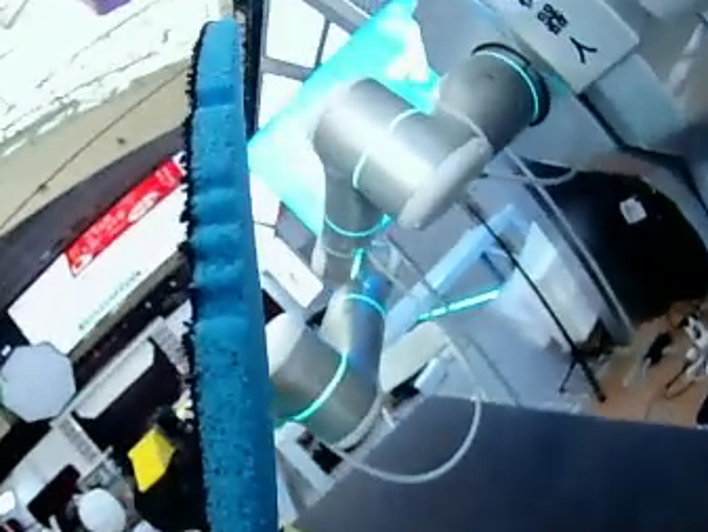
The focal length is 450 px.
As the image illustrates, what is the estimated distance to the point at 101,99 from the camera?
475.1cm

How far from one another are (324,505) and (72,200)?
18.948 ft

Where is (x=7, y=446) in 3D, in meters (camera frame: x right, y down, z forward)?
(-5.630, 2.756, 5.191)

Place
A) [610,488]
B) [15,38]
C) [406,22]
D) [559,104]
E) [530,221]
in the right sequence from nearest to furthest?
1. [610,488]
2. [559,104]
3. [406,22]
4. [530,221]
5. [15,38]

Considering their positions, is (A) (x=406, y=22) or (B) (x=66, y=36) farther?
(B) (x=66, y=36)

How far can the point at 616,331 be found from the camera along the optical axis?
1860mm

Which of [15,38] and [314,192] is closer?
[314,192]

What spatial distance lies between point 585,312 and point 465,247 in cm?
97.5

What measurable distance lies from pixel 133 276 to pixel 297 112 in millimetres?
5363

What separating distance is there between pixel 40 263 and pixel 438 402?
21.418ft

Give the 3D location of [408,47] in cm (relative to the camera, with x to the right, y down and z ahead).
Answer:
(25.2, -88.1, 163.1)

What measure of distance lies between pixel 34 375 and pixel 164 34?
437.8 cm

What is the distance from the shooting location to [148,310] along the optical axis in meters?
6.49

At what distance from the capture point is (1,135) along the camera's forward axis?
3.91 metres

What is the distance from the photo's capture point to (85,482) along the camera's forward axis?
4890 mm

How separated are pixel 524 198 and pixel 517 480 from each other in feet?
5.16

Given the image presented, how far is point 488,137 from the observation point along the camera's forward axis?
49.7 centimetres

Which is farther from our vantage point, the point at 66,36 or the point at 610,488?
the point at 66,36

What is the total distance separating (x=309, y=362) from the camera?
20.22 inches

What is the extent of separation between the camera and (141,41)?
4466mm

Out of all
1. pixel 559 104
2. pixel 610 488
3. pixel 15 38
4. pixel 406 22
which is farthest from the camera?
pixel 15 38

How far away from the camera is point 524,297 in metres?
2.10

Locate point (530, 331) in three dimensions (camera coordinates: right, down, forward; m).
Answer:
(0.922, 0.292, 2.165)
